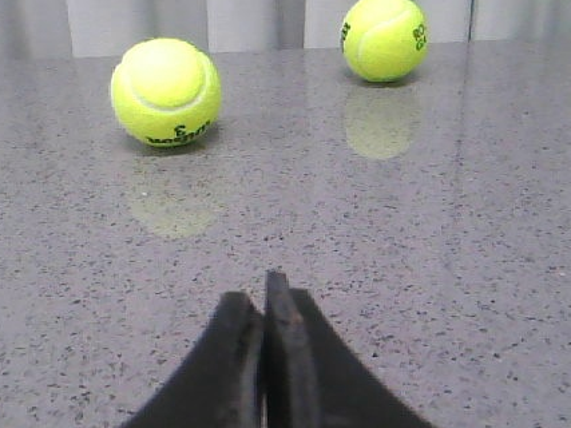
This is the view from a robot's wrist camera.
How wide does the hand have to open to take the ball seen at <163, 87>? 7.0 cm
